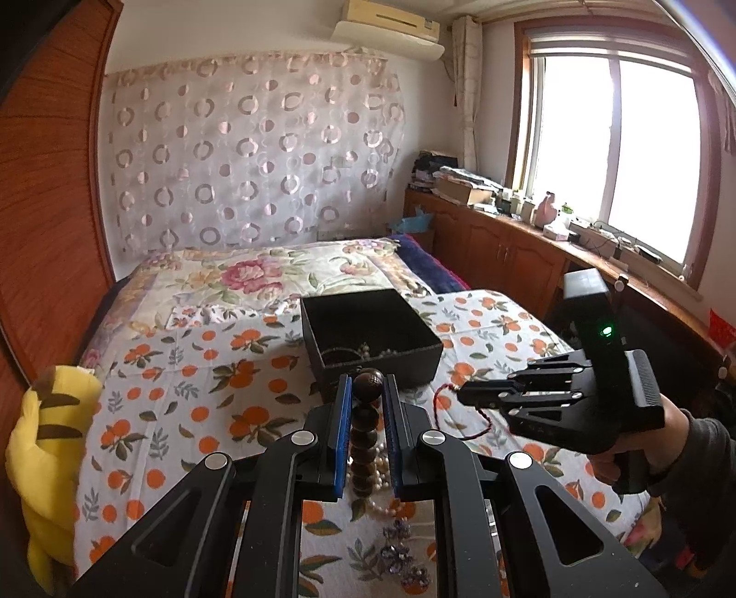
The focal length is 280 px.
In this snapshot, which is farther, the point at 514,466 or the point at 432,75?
the point at 432,75

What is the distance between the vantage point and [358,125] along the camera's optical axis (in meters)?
1.791

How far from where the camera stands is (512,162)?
5.394 feet

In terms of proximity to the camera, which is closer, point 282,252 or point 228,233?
point 282,252

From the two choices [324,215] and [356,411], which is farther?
[324,215]

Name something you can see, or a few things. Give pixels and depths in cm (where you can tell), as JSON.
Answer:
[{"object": "yellow plush toy", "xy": [51, 442]}, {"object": "red cord", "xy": [479, 421]}, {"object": "open black box", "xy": [368, 338], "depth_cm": 36.7}, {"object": "brown wooden bead bracelet", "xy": [367, 416]}]

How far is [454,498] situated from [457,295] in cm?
47.9

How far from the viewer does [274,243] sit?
81.01 inches

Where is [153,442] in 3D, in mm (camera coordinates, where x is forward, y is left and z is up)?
(197, 210, -127)

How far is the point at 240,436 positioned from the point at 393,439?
0.210 m

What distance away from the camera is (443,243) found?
194.6cm

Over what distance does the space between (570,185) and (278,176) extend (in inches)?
80.04

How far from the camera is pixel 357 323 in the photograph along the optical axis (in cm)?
37.3

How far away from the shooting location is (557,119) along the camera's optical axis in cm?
127.4

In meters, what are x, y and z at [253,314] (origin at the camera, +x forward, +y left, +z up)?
(0.771, 0.328, -0.005)

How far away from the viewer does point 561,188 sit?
4.747ft

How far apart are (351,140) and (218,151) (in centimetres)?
97.7

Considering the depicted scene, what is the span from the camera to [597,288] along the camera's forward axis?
0.397ft
